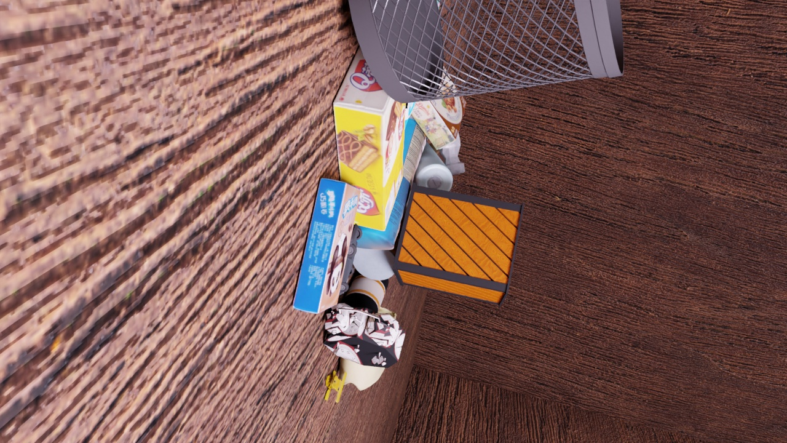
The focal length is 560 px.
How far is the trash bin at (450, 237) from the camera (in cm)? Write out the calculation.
Edge pixels: (398, 236), (514, 258)
True size parallel to the image plane ≈ 18.9 cm
Size in the image = sqrt((514 - 398)^2 + (258 - 236)^2) = 118 px
Distance from the camera = focal length * true size / size in the image = 560 * 18.9 / 118 = 89.7 cm
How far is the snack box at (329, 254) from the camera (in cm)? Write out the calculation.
Edge pixels: (341, 181), (312, 312)
True size parallel to the image plane ≈ 15.9 cm
Size in the image = sqrt((341 - 312)^2 + (312 - 181)^2) = 134 px
Distance from the camera = focal length * true size / size in the image = 560 * 15.9 / 134 = 66.4 cm
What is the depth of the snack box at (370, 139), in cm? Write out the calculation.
Edge pixels: (360, 50), (360, 225)
True size parallel to the image plane ≈ 22.7 cm
Size in the image = 225 - 50 = 175 px
Distance from the camera = focal length * true size / size in the image = 560 * 22.7 / 175 = 72.6 cm
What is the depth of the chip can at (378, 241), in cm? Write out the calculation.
Edge pixels: (404, 179), (385, 279)
True size parallel to the image plane ≈ 17.9 cm
Size in the image = sqrt((404 - 385)^2 + (279 - 179)^2) = 102 px
Distance from the camera = focal length * true size / size in the image = 560 * 17.9 / 102 = 98.3 cm
